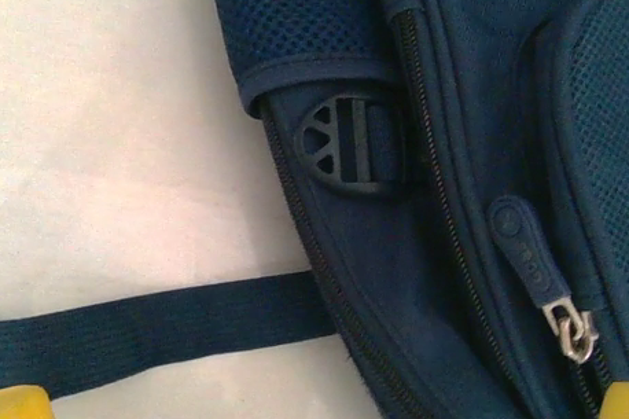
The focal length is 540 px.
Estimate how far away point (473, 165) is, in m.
0.148
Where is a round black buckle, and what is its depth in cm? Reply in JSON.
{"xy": [350, 146], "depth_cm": 16.2}
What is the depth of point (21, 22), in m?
0.189
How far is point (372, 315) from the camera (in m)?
0.154
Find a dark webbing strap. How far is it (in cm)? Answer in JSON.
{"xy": [139, 338], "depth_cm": 17.8}
